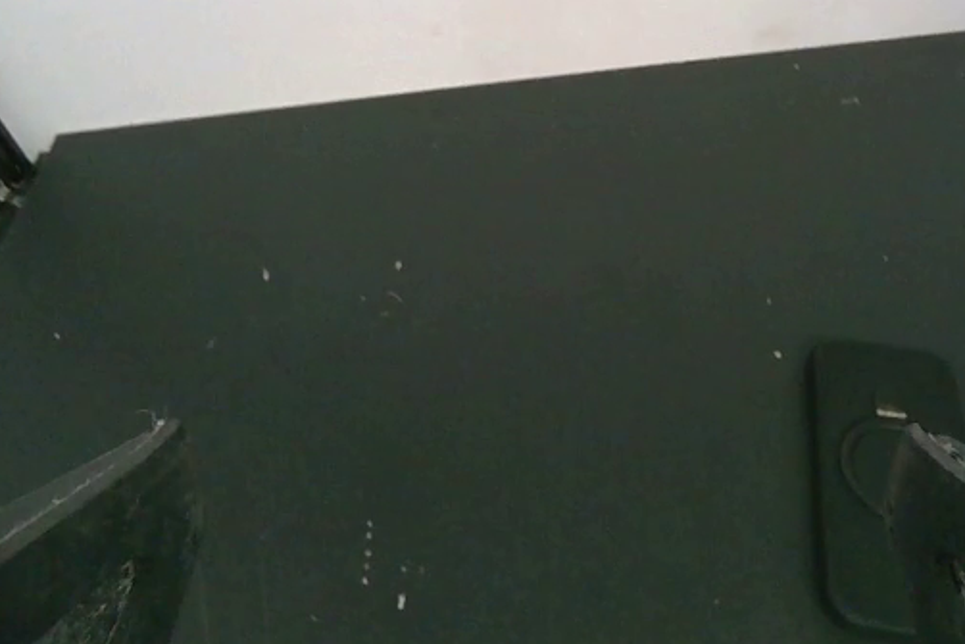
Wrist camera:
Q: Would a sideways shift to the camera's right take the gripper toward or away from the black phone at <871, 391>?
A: toward
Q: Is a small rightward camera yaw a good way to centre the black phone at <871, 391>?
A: yes
